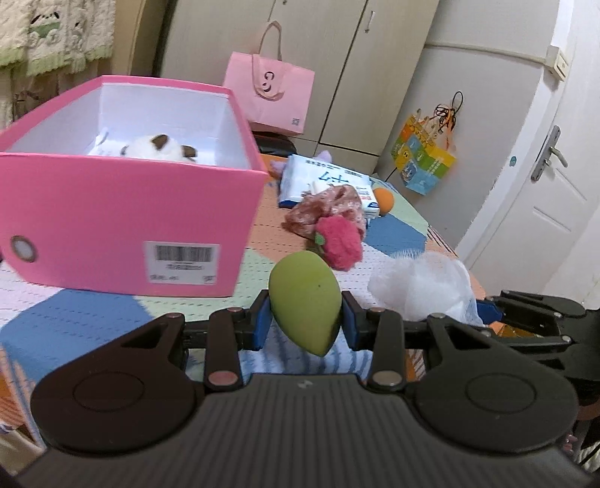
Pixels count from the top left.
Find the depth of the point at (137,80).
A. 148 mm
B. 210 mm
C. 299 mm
C.
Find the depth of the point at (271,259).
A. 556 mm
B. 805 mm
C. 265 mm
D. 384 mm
C.
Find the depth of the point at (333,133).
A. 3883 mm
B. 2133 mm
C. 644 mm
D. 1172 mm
D.
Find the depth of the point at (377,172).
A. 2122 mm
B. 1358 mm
B.
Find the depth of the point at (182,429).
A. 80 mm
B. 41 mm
B.
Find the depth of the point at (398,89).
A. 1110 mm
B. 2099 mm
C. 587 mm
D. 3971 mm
A.
